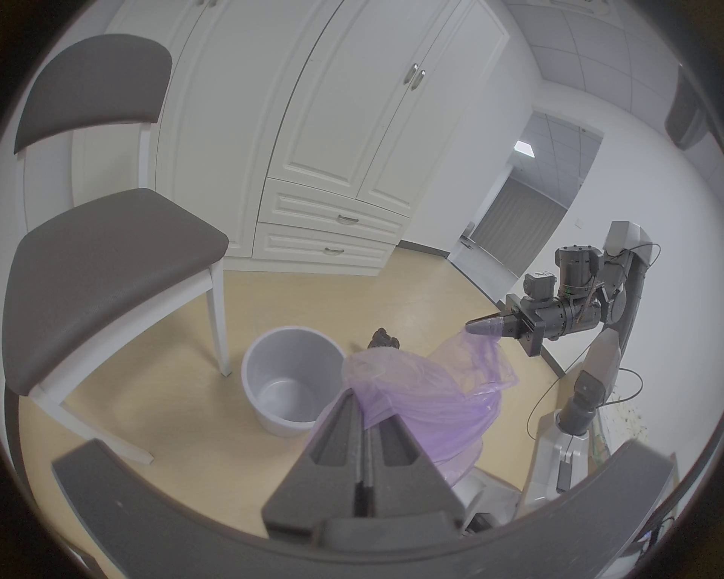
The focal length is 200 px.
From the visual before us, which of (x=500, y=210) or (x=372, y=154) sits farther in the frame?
(x=500, y=210)

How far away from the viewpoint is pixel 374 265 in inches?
48.04

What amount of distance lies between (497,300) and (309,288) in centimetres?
234.1

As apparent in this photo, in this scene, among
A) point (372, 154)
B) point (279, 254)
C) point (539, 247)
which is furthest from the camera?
point (539, 247)

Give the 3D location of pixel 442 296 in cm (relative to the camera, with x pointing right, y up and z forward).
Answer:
(66.4, -4.8, 153.1)

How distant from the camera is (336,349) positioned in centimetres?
44.9

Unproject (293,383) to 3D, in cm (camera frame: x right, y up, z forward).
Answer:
(-20.9, -28.7, 54.8)

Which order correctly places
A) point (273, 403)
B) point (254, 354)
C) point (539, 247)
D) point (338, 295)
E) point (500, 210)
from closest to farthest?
point (254, 354) → point (273, 403) → point (338, 295) → point (539, 247) → point (500, 210)

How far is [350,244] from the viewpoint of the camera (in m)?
1.02

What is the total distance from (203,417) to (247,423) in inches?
4.69

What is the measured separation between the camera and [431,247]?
229.4cm

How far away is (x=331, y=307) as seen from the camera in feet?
2.97

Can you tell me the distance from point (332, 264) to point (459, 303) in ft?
3.80

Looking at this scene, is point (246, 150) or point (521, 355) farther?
point (521, 355)

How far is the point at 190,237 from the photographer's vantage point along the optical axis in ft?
0.75

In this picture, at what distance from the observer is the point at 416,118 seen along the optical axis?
26.21 inches

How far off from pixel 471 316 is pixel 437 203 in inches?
46.02

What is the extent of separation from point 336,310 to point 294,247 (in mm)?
355

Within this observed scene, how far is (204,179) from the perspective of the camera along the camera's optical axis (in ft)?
1.64

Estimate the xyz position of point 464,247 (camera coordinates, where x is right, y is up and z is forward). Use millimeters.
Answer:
(2728, 1150, 4732)

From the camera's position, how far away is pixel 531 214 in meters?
4.61

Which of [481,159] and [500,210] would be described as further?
[500,210]

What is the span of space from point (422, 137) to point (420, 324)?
981 mm
